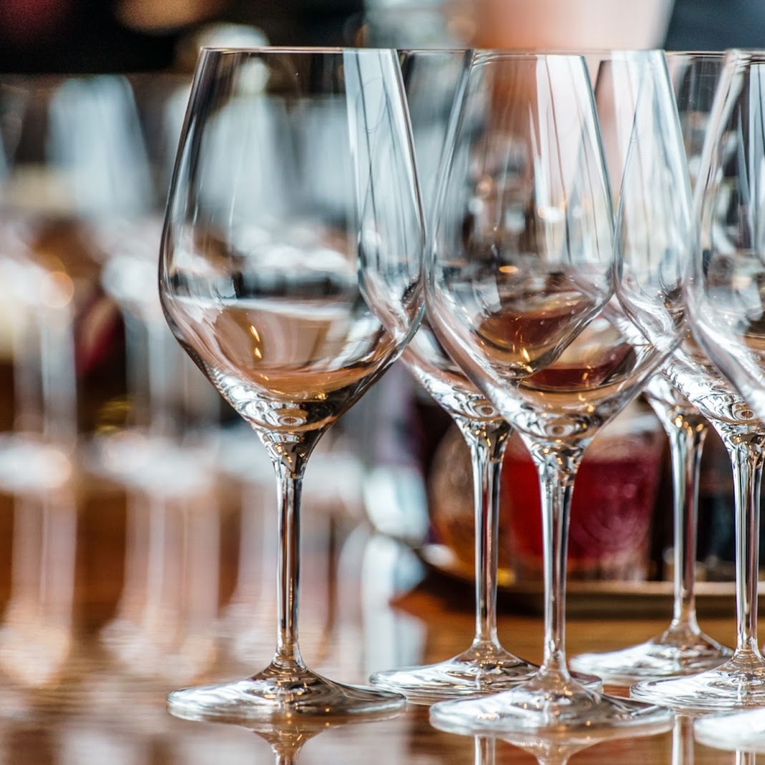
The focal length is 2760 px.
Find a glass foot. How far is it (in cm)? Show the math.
Location: (280, 698)
Endpoints: (169, 701), (402, 696)
Apparent size = √((402 − 169)² + (701 − 696)²) = 233 px
Real size ≈ 7.7 cm
Distance = focal length × real size ÷ apparent size = 2760 × 7.7 ÷ 233 = 91.2 cm
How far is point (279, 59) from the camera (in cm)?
90.2
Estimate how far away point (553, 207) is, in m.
0.864
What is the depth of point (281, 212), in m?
0.919
